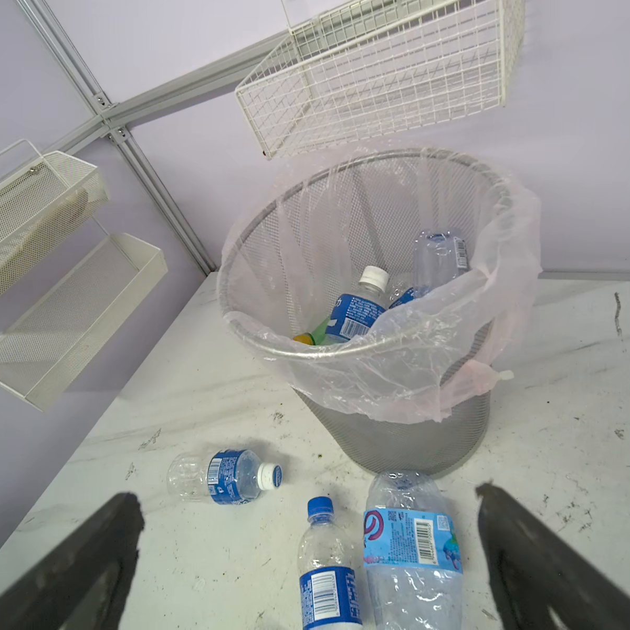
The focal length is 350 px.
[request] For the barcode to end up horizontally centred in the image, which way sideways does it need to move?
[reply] left
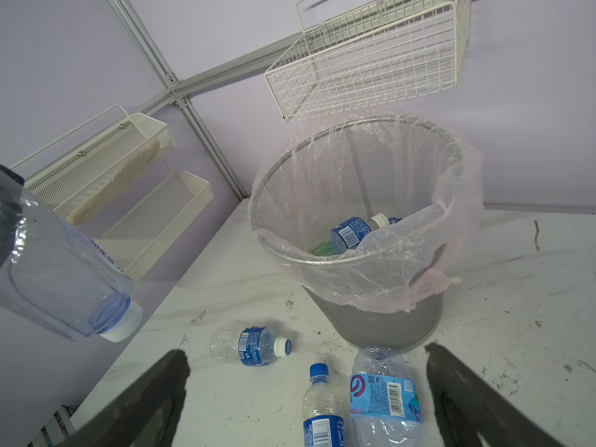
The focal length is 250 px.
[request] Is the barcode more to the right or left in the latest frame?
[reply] right
